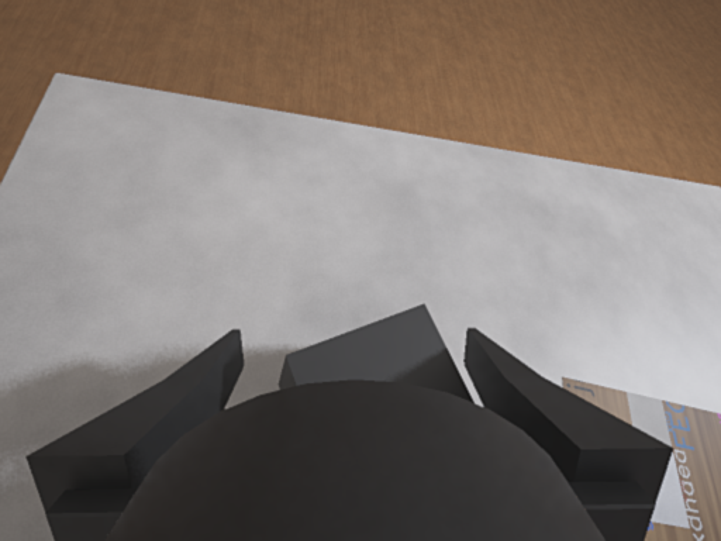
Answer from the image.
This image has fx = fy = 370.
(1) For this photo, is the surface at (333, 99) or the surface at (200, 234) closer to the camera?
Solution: The surface at (200, 234) sits closer.
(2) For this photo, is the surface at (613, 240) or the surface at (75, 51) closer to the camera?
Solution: The surface at (613, 240) sits closer.
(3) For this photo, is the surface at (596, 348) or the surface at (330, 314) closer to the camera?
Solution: The surface at (330, 314) sits closer.
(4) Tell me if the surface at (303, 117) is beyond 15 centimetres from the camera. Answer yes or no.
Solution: yes
